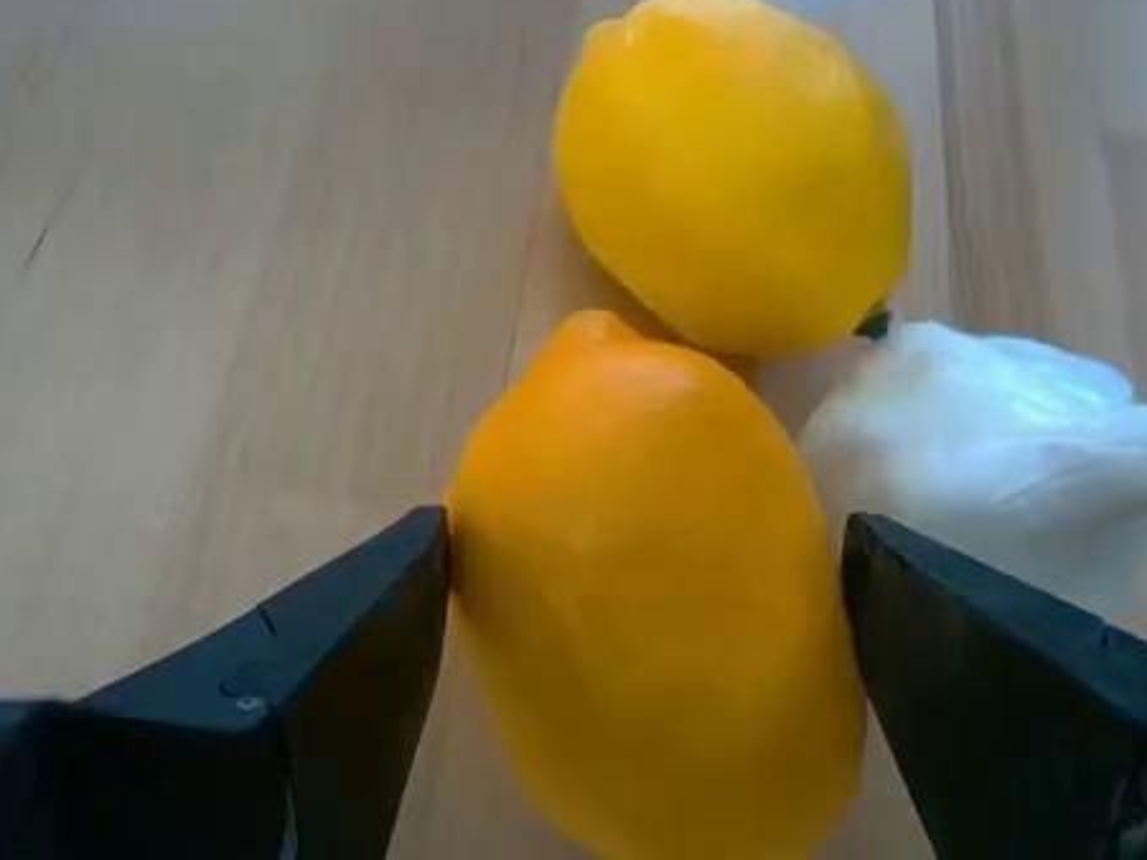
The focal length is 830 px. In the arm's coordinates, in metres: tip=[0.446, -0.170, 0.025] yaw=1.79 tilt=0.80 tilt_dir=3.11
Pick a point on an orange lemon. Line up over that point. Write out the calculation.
Orange lemon: at (657, 578)
Where the gripper would land: (625, 554)
Error right in the image ~ 0.000 m
Error up in the image ~ -0.006 m
Image right, in the arm's axes = (cos(yaw), sin(yaw)) = (cos(1.79), sin(1.79)) = (-0.217, 0.976)
Image up, in the arm's axes = (-sin(yaw), cos(yaw)) = (-0.976, -0.217)
Move = error right * image right + error up * image up = 0.000 * (-0.217, 0.976) + (-0.006) * (-0.976, -0.217) = (0.006, 0.001) m
Target = tip + move = (0.446, -0.170) + (0.006, 0.001) = (0.452, -0.169) m
Length of the move = sqrt(0.006**2 + 0.001**2) = 0.006 m
Lined up before the move (within 0.02 m)? 0.006 < 0.02, so yes
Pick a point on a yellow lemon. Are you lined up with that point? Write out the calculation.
Yellow lemon: at (743, 161)
Where the gripper would land: (625, 554)
Error right in the image ~ 0.016 m
Error up in the image ~ 0.057 m
Image right, in the arm's axes = (cos(yaw), sin(yaw)) = (cos(1.79), sin(1.79)) = (-0.217, 0.976)
Image up, in the arm's axes = (-sin(yaw), cos(yaw)) = (-0.976, -0.217)
Move = error right * image right + error up * image up = 0.016 * (-0.217, 0.976) + 0.057 * (-0.976, -0.217) = (-0.059, 0.003) m
Target = tip + move = (0.446, -0.170) + (-0.059, 0.003) = (0.387, -0.167) m
Length of the move = sqrt((-0.059)**2 + 0.003**2) = 0.059 m
Lined up (within 0.02 m)? 0.059 >= 0.02, so no
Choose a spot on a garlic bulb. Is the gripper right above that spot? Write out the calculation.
Garlic bulb: at (1026, 454)
Where the gripper would land: (625, 554)
Error right in the image ~ 0.054 m
Error up in the image ~ 0.015 m
Image right, in the arm's axes = (cos(yaw), sin(yaw)) = (cos(1.79), sin(1.79)) = (-0.217, 0.976)
Image up, in the arm's axes = (-sin(yaw), cos(yaw)) = (-0.976, -0.217)
Move = error right * image right + error up * image up = 0.054 * (-0.217, 0.976) + 0.015 * (-0.976, -0.217) = (-0.026, 0.049) m
Target = tip + move = (0.446, -0.170) + (-0.026, 0.049) = (0.420, -0.121) m
Length of the move = sqrt((-0.026)**2 + 0.049**2) = 0.055 m
Lined up (within 0.02 m)? 0.055 >= 0.02, so no
